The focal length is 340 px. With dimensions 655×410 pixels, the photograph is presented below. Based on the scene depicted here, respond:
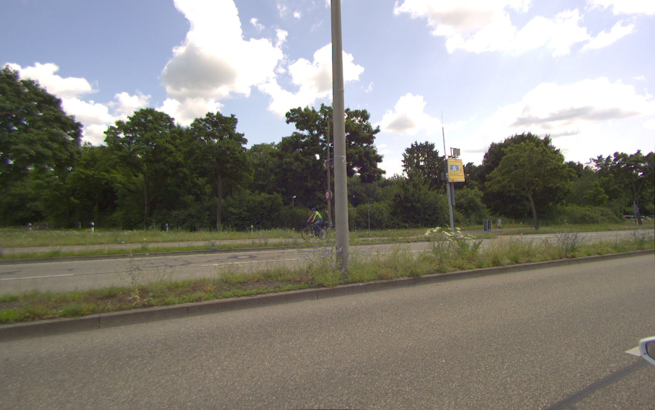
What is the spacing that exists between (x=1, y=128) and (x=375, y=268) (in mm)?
38267

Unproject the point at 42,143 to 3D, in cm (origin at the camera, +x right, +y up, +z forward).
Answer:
(-2329, 497, 2716)

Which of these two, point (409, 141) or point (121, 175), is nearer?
point (121, 175)

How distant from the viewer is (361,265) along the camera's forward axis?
682cm

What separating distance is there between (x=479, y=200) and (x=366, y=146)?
2629cm

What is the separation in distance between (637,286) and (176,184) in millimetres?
41181

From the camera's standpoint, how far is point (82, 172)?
142 feet

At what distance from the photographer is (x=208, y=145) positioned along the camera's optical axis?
32.7m

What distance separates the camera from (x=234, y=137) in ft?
113

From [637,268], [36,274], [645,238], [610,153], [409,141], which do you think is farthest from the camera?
[409,141]

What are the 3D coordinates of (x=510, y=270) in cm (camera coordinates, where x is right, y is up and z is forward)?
(437, -145, 815)

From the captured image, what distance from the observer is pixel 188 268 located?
850 centimetres

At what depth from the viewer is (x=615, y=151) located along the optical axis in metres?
48.1

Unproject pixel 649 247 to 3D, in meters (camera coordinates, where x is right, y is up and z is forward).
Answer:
(12.01, -1.46, 12.64)

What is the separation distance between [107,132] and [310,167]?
1007 inches

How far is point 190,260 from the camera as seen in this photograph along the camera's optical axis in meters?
10.0

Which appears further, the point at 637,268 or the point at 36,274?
the point at 637,268

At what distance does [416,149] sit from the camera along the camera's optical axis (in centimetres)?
7057

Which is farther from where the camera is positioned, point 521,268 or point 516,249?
point 516,249

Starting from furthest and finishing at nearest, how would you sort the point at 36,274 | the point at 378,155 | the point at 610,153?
the point at 610,153
the point at 378,155
the point at 36,274

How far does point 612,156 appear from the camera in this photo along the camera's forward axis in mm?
47181

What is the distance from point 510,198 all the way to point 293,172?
30.1m

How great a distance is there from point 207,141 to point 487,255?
95.0 ft
